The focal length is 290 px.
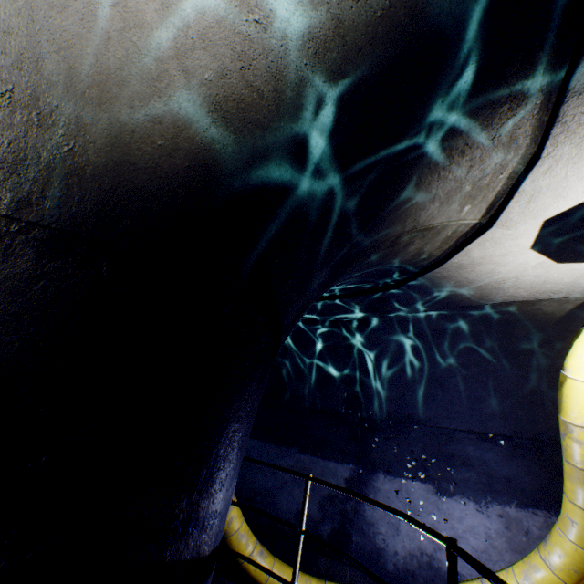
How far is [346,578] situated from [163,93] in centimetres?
728

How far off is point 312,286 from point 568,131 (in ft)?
6.54

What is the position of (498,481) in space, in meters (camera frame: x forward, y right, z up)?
(4.49, 3.18, -2.91)

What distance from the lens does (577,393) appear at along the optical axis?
3109 millimetres

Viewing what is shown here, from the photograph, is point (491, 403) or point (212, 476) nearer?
point (212, 476)

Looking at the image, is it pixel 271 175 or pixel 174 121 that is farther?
pixel 271 175

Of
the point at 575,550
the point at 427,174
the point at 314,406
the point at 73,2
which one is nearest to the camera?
the point at 73,2

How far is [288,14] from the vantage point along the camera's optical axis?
1.38m

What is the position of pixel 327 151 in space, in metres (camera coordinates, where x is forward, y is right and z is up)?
(1.76, 0.21, 0.84)

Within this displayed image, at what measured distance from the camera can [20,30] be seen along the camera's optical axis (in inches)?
50.3

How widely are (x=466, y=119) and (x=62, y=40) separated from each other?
7.44ft

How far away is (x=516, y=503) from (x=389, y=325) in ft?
10.2

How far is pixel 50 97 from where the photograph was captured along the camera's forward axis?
1.32 m

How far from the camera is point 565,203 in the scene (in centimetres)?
243

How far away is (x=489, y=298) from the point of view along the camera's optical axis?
156 inches

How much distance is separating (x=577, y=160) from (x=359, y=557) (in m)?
6.62

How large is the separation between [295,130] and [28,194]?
1319 mm

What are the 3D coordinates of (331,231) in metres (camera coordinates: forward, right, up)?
(2.10, 0.29, 0.44)

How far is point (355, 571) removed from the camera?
16.9 ft

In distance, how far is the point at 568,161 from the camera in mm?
2115

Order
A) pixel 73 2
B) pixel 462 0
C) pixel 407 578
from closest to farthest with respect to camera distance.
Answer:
pixel 73 2, pixel 462 0, pixel 407 578

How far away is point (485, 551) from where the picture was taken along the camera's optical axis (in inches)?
169

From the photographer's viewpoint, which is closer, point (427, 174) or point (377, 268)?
point (427, 174)
